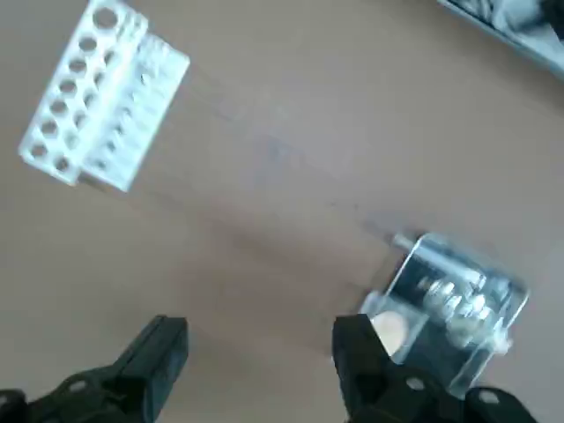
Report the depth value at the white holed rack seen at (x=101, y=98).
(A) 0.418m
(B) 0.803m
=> (A) 0.418m
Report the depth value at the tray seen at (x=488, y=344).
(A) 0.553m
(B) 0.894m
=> (A) 0.553m
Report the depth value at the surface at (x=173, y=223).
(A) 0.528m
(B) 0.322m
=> (A) 0.528m
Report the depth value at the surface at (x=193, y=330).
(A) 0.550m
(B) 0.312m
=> (A) 0.550m
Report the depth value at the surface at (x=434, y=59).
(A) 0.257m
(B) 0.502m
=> (B) 0.502m
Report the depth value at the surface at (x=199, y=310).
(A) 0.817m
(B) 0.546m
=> (B) 0.546m
